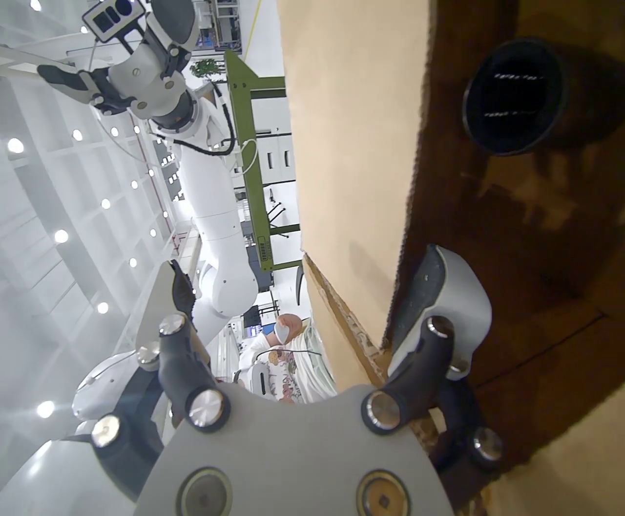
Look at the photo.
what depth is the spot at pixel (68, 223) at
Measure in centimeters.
About 428 centimeters from the camera.
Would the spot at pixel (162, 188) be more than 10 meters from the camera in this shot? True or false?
false
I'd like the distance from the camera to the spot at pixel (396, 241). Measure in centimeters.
Close to 9 centimeters.
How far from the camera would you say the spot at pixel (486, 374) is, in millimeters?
Close to 103 millimeters.
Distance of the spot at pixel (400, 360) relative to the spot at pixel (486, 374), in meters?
About 0.06 meters, straight-line.
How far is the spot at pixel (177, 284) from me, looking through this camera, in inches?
I'd estimate 4 inches.
